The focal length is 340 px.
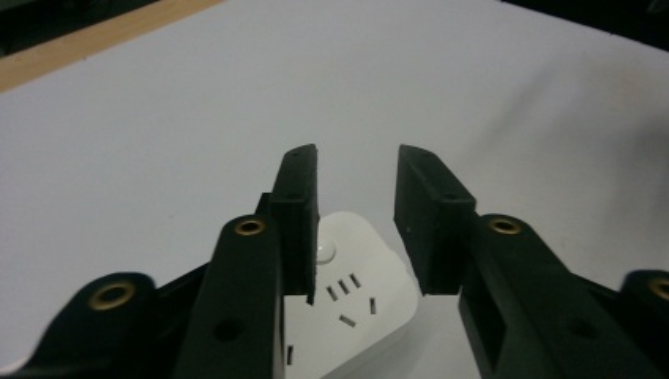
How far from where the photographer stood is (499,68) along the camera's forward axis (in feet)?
1.09

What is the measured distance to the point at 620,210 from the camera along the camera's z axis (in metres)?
0.23

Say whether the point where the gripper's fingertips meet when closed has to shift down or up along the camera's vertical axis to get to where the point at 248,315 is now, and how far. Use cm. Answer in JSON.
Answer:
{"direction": "down", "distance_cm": 2.5}

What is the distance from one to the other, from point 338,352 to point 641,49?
1.454 feet

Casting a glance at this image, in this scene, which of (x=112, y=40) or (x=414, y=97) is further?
(x=112, y=40)

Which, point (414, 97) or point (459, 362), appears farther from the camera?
point (414, 97)

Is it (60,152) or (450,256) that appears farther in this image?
(60,152)

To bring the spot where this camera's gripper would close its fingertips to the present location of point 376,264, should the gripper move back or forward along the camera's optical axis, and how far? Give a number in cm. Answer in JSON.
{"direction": "forward", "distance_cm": 6.2}

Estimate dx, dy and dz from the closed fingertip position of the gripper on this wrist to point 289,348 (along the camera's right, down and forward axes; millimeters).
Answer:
(-24, 72, 37)

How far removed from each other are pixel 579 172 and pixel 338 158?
178 mm

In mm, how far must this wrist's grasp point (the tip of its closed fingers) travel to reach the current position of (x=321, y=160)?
145

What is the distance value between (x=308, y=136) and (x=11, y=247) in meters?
0.20

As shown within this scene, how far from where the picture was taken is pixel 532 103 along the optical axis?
0.30 meters

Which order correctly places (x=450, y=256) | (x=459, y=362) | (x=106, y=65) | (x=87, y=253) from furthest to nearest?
1. (x=106, y=65)
2. (x=87, y=253)
3. (x=459, y=362)
4. (x=450, y=256)

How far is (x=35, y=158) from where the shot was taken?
0.25 meters

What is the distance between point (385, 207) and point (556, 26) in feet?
1.10

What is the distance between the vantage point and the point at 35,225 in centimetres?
21.1

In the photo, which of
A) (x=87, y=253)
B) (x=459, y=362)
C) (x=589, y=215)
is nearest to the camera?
(x=459, y=362)

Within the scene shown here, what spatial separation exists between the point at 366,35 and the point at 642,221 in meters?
0.29

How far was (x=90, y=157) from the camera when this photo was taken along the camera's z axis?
9.75 inches

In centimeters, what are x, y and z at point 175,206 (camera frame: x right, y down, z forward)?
(-10.4, 1.1, 22.3)

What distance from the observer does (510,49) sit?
13.92 inches

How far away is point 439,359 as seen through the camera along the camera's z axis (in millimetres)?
173

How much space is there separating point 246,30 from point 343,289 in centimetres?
31.4

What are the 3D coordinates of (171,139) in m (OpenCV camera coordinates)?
(-0.125, -0.038, 0.260)

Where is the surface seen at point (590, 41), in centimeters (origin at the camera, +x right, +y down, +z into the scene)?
(27.7, -16.0, 36.8)

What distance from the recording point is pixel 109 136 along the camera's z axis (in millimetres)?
261
